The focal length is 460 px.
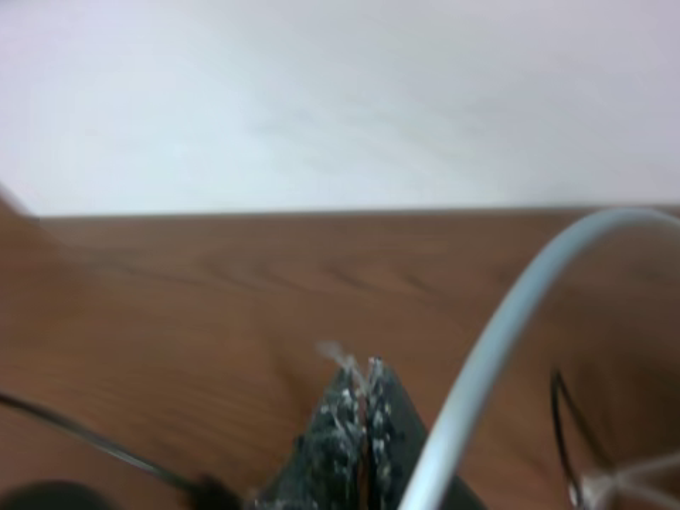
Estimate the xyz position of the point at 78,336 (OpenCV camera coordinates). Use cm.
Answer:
(-37.2, 11.6, 66.3)

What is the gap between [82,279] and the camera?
0.759m

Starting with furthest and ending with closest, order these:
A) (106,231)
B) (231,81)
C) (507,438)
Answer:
1. (106,231)
2. (231,81)
3. (507,438)

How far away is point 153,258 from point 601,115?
2.097ft

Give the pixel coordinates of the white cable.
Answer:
(517,301)

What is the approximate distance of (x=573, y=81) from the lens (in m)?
0.412

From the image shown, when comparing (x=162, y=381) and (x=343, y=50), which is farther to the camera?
(x=162, y=381)

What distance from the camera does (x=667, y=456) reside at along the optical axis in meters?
0.341

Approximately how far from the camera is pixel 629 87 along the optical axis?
1.314 ft

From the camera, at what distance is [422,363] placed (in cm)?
46.0

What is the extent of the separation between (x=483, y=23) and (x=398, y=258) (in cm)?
27.3

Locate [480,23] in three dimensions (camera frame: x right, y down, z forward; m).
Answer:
(0.126, -0.206, 0.402)

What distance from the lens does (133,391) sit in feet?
1.836

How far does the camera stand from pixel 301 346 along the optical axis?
1.722 ft

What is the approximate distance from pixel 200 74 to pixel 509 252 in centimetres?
41.2

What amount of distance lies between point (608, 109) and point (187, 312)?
54.2 cm

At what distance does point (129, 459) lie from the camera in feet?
1.628

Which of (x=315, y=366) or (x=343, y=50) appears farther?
(x=315, y=366)
